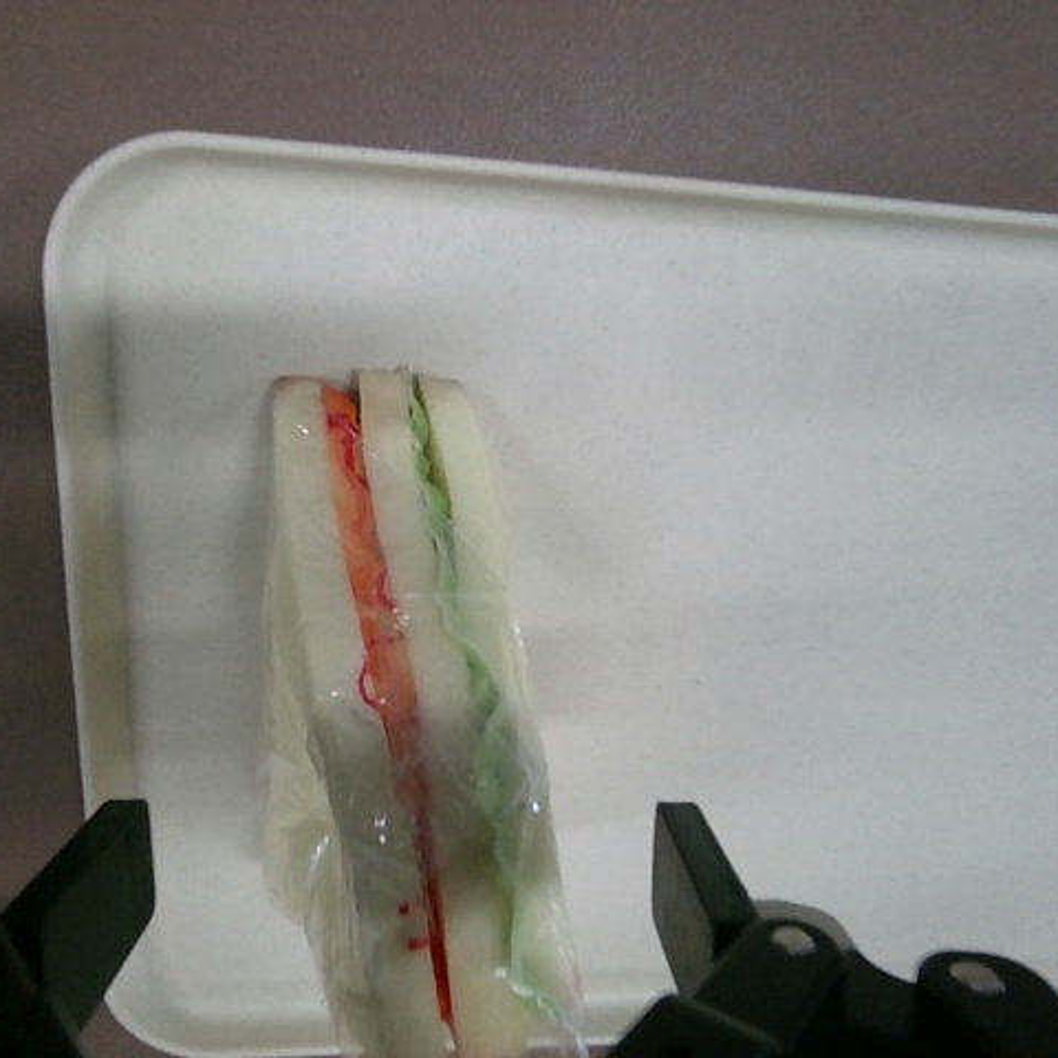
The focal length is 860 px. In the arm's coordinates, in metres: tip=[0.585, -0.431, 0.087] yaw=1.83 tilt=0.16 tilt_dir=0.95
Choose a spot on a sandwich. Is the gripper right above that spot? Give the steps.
Sandwich: pixel (402, 728)
Going straight down, the gripper lands at: (409, 814)
Offset right in the picture ≈ -0.001 m
Offset up in the picture ≈ 0.021 m
Picture right, in the arm's axes = (cos(yaw), sin(yaw)) = (cos(1.83), sin(1.83)) = (-0.256, 0.967)
Picture up, in the arm's axes = (-sin(yaw), cos(yaw)) = (-0.967, -0.256)
Move = offset right * picture right + offset up * picture up = -0.001 * (-0.256, 0.967) + 0.021 * (-0.967, -0.256) = (-0.020, -0.006) m
Goal = tip + move = (0.585, -0.431) + (-0.020, -0.006) = (0.565, -0.437) m
Length of the move = sqrt((-0.020)^2 + (-0.006)^2) = 0.021 m
Lined up (within 0.02 m)? 0.021 >= 0.02, so no
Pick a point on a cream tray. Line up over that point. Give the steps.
Cream tray: pixel (821, 444)
Going straight down, the gripper lands at: (409, 814)
Offset right in the picture ≈ 0.121 m
Offset up in the picture ≈ 0.053 m
Picture right, in the arm's axes = (cos(yaw), sin(yaw)) = (cos(1.83), sin(1.83)) = (-0.256, 0.967)
Picture up, in the arm's axes = (-sin(yaw), cos(yaw)) = (-0.967, -0.256)
Move = offset right * picture right + offset up * picture up = 0.121 * (-0.256, 0.967) + 0.053 * (-0.967, -0.256) = (-0.082, 0.103) m
Goal = tip + move = (0.585, -0.431) + (-0.082, 0.103) = (0.503, -0.328) m
Length of the move = sqrt((-0.082)^2 + 0.103^2) = 0.132 m
Lined up already (within 0.02 m)? 0.132 >= 0.02, so no
